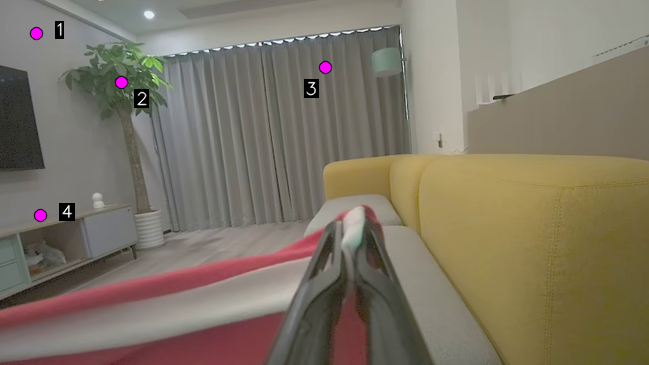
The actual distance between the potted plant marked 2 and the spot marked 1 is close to 0.65 meters.
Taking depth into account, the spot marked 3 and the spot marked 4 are 2.87 meters apart.
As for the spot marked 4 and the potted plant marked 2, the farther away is the potted plant marked 2.
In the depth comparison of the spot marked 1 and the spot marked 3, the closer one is the spot marked 1.
